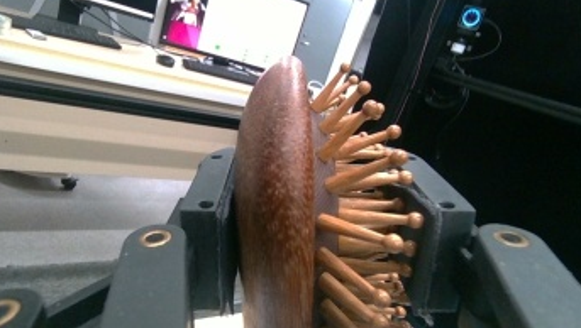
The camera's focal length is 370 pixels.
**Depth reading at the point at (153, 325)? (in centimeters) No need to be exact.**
5 centimeters

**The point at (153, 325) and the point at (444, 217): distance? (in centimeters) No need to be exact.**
6 centimeters

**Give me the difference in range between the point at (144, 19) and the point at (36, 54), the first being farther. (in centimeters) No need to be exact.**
48 centimeters

